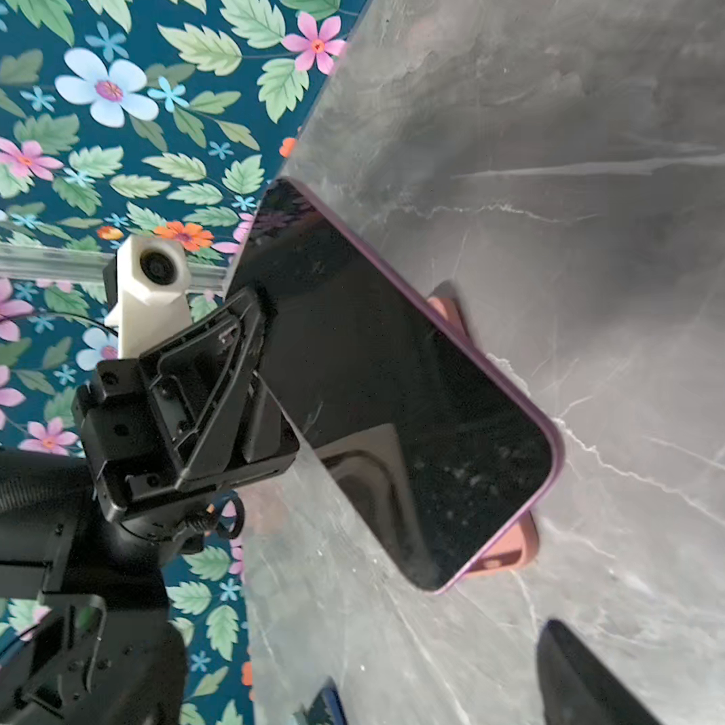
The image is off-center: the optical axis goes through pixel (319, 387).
Query: Give the 3D coordinates of the purple-edged phone relative to the camera origin, in cm, with the axis convention x right, y up, z forward.
Result: 2.5, -1.8, 14.0
